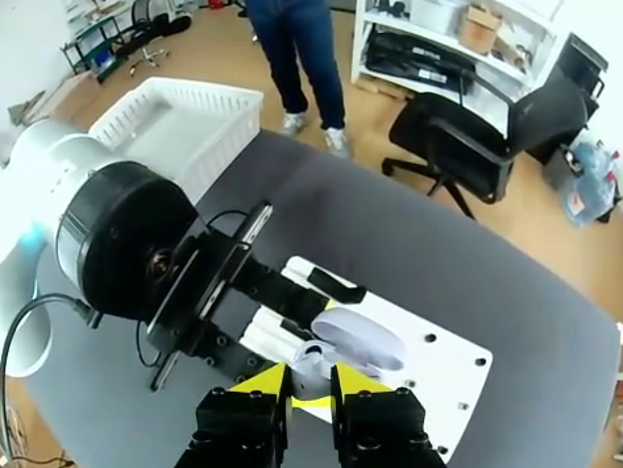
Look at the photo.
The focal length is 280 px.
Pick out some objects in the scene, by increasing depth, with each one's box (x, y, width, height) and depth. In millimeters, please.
white board with holes: [240, 257, 253, 204]; 298 mm
white plastic basket: [88, 78, 175, 125]; 455 mm
black office chair: [382, 78, 205, 141]; 775 mm
black bag: [365, 30, 110, 64]; 1406 mm

